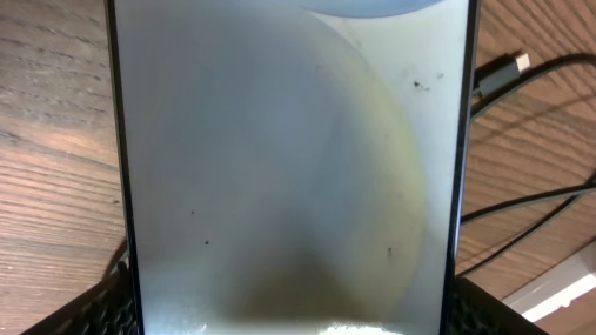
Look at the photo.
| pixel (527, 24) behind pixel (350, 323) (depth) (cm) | 7.8 |
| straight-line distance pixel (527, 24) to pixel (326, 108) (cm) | 14.3 |
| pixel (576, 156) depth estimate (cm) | 26.3 |
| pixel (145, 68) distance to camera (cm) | 7.7 |
